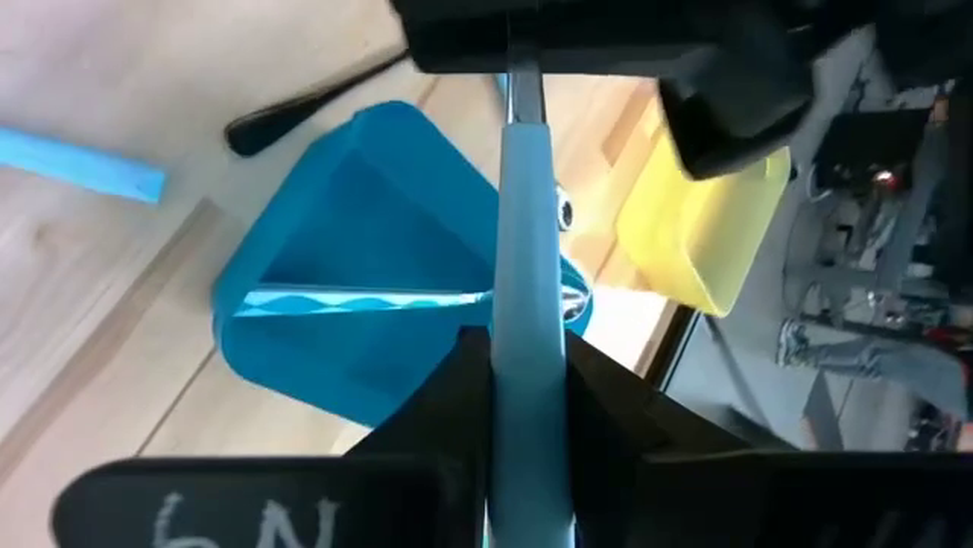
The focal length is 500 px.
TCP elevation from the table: 17.6cm.
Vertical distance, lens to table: 24.8cm.
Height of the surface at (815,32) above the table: 20.9cm.
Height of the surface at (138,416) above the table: 0.0cm.
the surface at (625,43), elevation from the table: 19.1cm.
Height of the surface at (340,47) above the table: 0.0cm.
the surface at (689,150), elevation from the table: 16.5cm.
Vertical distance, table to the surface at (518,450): 20.0cm.
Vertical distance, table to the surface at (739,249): 5.2cm.
